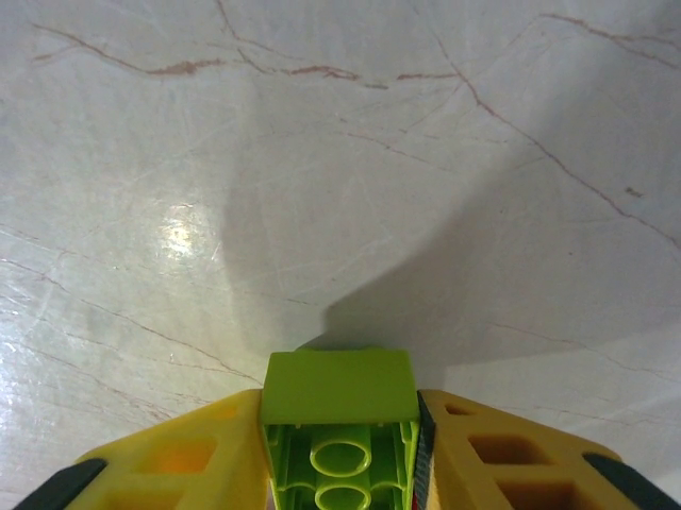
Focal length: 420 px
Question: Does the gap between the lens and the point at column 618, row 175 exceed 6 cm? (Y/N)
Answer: Y

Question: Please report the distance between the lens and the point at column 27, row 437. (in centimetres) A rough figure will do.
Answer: 12 cm

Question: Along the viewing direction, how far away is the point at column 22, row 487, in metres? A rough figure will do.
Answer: 0.13 m

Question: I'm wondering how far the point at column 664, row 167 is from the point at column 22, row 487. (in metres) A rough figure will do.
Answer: 0.19 m

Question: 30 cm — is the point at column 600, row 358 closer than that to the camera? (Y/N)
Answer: Y

